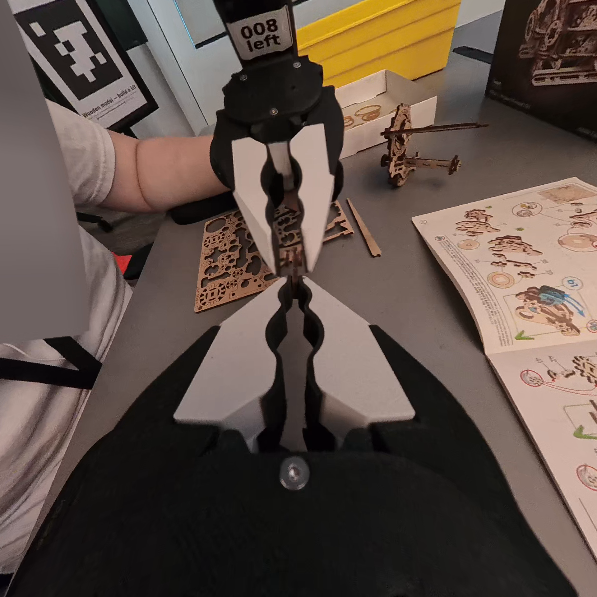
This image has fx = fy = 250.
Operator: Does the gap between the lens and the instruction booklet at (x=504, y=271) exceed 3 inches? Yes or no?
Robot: Yes.
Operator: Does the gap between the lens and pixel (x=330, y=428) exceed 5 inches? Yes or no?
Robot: No.
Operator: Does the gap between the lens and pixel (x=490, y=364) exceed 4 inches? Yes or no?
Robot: Yes.
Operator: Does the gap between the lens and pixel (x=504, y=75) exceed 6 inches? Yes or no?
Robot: Yes.
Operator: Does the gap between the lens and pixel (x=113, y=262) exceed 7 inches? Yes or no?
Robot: Yes.
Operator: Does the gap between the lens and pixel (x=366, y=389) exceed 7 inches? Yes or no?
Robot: No.
